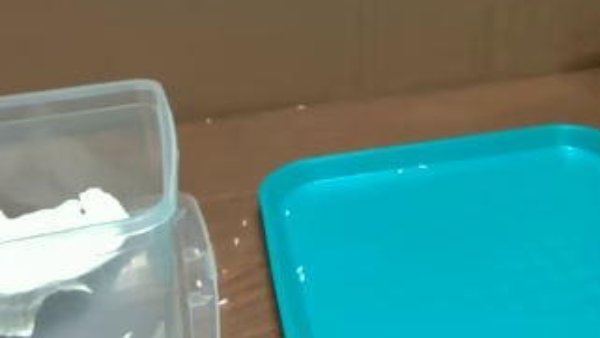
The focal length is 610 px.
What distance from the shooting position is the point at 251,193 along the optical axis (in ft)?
1.59

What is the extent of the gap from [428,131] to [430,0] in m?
0.14

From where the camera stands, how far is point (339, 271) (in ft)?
1.27

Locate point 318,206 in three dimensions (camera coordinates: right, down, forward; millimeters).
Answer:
(15, 28, 451)

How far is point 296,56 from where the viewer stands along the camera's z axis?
23.89 inches

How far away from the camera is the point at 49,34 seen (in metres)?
0.56

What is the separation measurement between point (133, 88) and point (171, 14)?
18.7 centimetres

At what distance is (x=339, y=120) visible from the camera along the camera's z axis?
0.59 metres

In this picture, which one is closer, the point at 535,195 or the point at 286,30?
the point at 535,195

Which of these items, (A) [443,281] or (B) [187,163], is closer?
(A) [443,281]

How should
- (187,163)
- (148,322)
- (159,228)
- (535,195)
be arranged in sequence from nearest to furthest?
(159,228), (148,322), (535,195), (187,163)

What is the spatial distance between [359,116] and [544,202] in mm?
216

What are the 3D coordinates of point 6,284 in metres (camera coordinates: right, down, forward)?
(-0.136, 0.054, 0.293)

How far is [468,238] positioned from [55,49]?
1.319 ft

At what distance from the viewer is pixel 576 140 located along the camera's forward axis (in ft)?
1.64

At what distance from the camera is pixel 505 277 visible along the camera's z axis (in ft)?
1.21

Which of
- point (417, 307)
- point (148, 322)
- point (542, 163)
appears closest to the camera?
point (148, 322)

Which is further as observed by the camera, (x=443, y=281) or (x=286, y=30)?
(x=286, y=30)

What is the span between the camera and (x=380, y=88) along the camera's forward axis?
638 mm

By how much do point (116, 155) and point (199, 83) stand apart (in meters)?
0.18

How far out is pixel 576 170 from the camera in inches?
18.62

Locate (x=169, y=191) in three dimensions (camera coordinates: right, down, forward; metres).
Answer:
(-0.059, 0.010, 0.284)

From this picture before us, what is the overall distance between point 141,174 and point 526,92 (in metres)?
0.40
